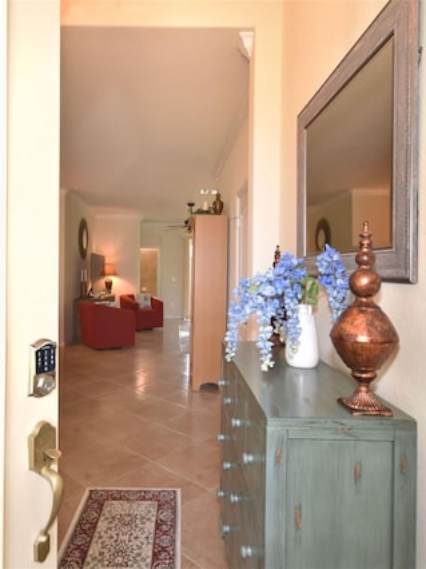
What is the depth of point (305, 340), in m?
1.363
